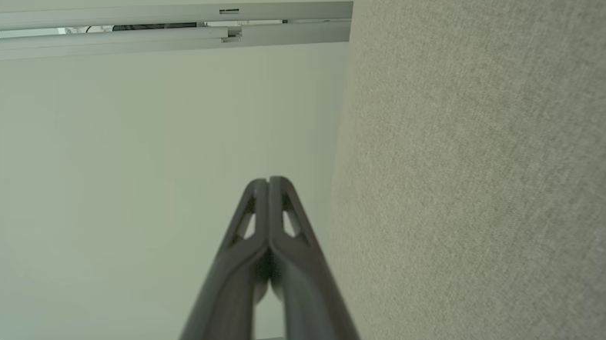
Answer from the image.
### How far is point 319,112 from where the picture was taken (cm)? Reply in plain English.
Looks like 81 centimetres.

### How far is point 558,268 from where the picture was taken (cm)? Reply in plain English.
Looks like 17 centimetres.

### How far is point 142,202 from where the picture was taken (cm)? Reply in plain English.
Looks like 84 centimetres.

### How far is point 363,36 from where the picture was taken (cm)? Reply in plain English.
Looks like 35 centimetres.

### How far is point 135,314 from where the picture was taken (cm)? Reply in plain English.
Looks like 104 centimetres.

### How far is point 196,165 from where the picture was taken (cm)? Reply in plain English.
Looks like 82 centimetres.

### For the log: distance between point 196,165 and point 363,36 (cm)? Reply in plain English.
~56 centimetres

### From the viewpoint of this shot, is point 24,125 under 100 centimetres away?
yes

